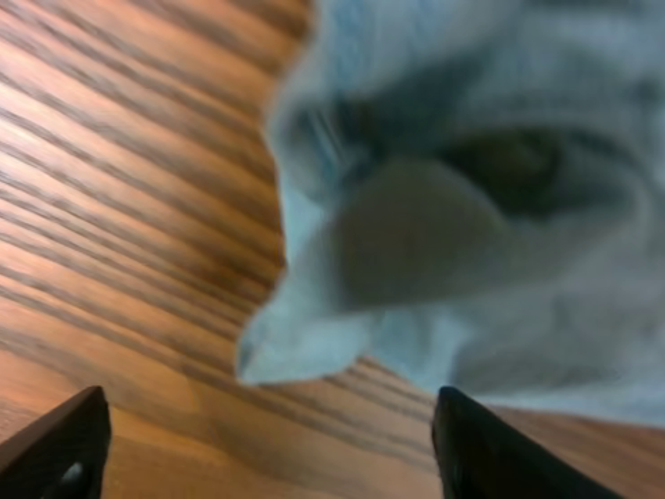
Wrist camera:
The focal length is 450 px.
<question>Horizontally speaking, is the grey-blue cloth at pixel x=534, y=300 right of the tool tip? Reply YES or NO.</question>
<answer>YES</answer>
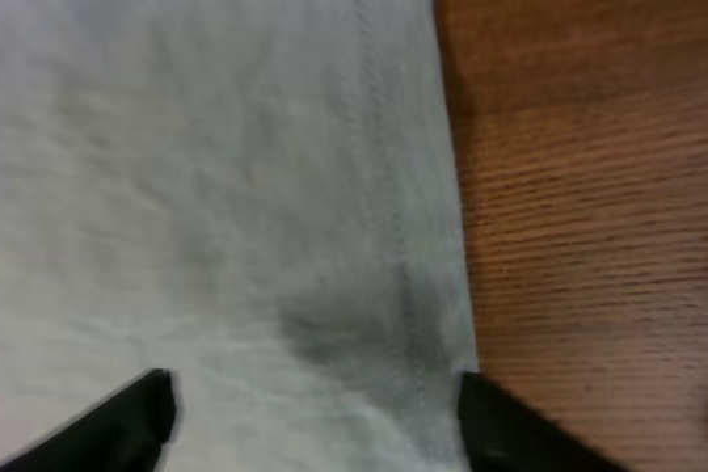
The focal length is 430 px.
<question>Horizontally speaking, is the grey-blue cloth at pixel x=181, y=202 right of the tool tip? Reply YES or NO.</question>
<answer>NO</answer>
